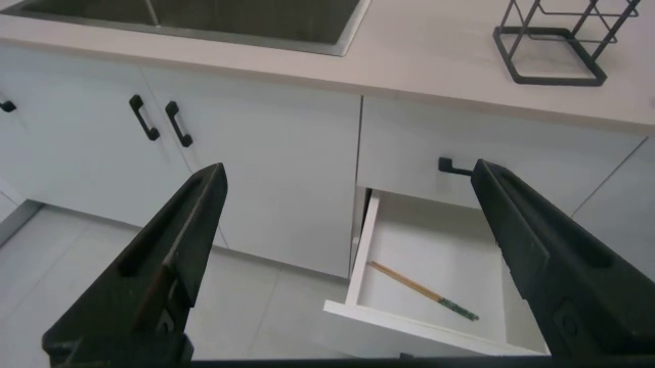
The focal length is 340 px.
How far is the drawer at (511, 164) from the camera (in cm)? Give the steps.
Real span ~ 37.5 cm
Opposite edges: (361, 142), (604, 179)
Apparent span = sqrt((604 - 361)**2 + (179 - 142)**2) = 246 px
Distance from the camera = focal length * real span / apparent span = 340 * 37.5 / 246 = 51.8 cm
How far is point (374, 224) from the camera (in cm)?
66.9
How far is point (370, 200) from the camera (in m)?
0.70
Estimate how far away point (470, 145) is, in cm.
51.6
